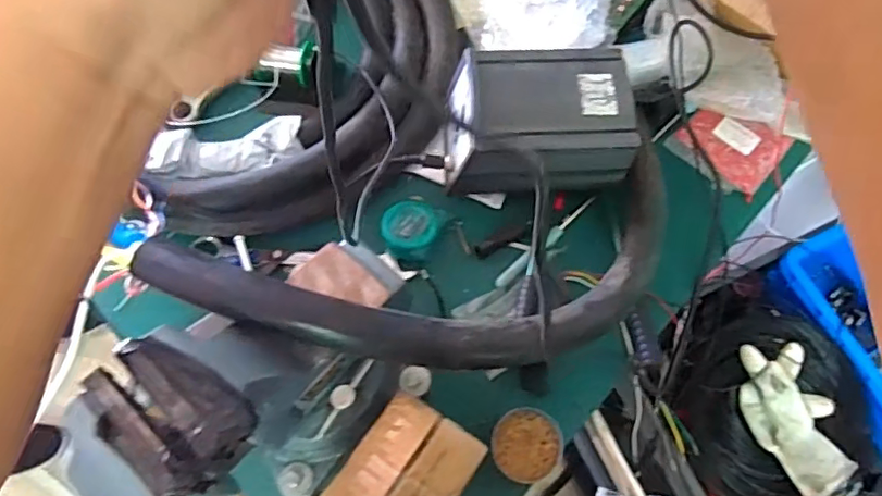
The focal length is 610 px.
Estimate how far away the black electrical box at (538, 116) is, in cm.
64.5
